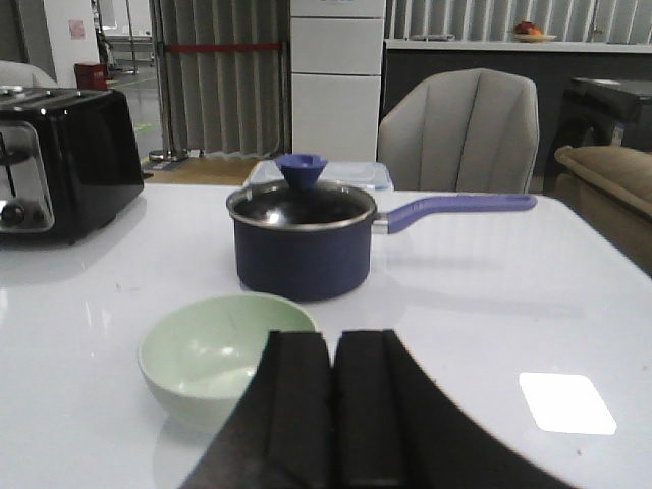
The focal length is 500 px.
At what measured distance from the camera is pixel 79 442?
363 millimetres

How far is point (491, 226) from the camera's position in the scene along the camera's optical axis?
763mm

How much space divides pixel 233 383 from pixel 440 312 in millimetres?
230

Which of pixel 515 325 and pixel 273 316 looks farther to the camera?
pixel 515 325

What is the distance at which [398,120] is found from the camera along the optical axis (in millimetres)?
1580

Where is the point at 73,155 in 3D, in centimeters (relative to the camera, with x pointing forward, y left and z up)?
(64.0, 31.5, 9.8)

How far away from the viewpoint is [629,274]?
621 millimetres

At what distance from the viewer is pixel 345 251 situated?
531mm

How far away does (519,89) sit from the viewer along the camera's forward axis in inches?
57.71

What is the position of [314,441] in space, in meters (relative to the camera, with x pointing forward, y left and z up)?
(0.079, 0.001, -0.033)

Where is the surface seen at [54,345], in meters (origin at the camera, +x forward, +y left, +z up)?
(0.470, 0.249, -0.105)

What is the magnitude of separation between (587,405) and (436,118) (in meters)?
1.304

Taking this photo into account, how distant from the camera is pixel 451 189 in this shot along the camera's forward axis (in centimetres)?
165.2

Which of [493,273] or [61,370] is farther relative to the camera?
[493,273]

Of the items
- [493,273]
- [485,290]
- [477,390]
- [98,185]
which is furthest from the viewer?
[98,185]

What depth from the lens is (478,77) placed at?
5.172ft

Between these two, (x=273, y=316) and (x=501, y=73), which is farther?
(x=501, y=73)

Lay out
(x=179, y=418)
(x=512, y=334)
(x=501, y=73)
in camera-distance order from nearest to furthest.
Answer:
(x=179, y=418)
(x=512, y=334)
(x=501, y=73)

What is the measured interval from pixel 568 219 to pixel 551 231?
0.075 meters

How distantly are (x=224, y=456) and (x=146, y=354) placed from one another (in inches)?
13.18

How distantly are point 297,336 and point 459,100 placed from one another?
62.87 inches

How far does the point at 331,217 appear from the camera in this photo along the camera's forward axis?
1.786ft

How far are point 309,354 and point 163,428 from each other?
32.2cm
